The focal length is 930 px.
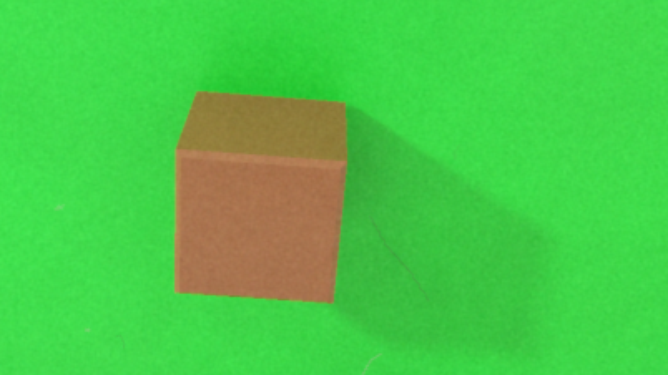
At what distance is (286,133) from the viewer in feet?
0.715

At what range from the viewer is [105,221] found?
0.841ft

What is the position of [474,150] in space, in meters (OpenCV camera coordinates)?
(0.037, -0.010, 0.246)

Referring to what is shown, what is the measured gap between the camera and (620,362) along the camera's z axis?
0.913ft

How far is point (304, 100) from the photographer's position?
23.7cm

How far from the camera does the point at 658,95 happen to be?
9.42 inches

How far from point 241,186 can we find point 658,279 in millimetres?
129

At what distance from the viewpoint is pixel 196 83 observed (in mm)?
238

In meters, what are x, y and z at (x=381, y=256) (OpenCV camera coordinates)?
(0.013, 0.019, 0.261)

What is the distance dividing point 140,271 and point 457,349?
95mm

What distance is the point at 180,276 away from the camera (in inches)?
8.64

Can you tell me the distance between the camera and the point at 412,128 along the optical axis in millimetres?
244
